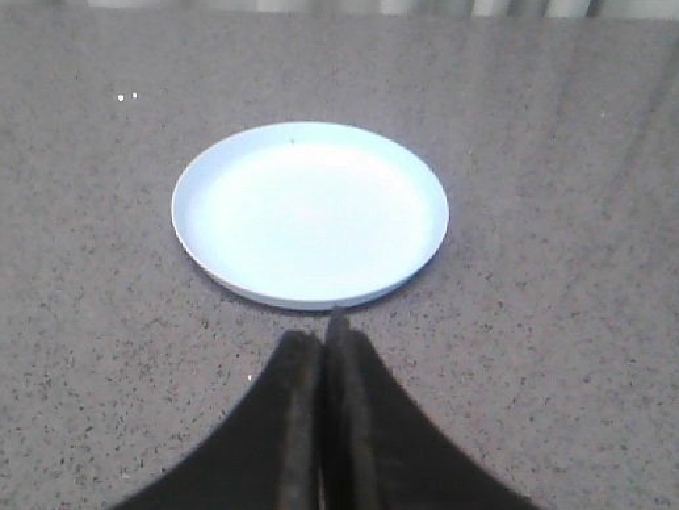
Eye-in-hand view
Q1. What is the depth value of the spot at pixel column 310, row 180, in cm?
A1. approximately 47cm

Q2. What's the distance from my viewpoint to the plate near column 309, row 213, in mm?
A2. approximately 444mm

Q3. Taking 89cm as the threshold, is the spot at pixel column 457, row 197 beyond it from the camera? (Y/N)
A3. N

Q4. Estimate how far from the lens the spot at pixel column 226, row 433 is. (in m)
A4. approximately 0.08m

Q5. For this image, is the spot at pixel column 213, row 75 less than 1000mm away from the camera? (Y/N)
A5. Y

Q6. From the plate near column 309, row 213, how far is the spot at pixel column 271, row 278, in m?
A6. approximately 0.07m

